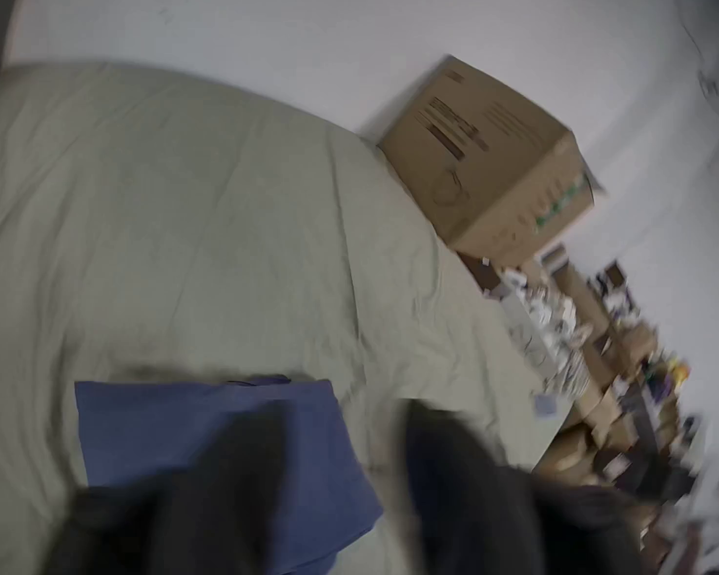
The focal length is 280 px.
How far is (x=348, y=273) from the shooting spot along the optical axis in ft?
1.37

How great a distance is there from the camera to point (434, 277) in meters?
0.58

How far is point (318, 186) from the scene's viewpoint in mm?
532

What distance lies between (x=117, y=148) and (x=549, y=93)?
5.662 feet

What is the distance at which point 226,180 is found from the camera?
0.38m

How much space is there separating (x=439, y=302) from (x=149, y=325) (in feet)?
1.58

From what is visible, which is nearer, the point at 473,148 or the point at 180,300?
the point at 180,300

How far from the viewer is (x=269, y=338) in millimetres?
276

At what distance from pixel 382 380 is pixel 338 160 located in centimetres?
57.5

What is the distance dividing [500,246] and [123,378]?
3.204 ft

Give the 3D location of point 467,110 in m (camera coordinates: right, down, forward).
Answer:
(0.353, -0.564, 0.731)

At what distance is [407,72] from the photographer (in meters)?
0.82

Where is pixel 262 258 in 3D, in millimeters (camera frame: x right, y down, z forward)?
(-122, -37, 334)

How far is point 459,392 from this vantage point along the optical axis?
405 mm

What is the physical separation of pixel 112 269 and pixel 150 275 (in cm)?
4.3

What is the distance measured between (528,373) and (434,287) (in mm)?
367

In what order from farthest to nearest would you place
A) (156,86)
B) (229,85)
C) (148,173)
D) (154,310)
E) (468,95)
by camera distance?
(468,95), (229,85), (156,86), (148,173), (154,310)

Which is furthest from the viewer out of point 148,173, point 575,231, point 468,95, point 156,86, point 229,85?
point 575,231

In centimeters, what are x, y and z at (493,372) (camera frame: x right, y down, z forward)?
(27.3, 17.1, 50.6)

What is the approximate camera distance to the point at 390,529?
8.33 inches

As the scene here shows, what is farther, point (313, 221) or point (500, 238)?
point (500, 238)

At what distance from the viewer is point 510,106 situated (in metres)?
0.62

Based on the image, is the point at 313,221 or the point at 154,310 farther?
the point at 313,221
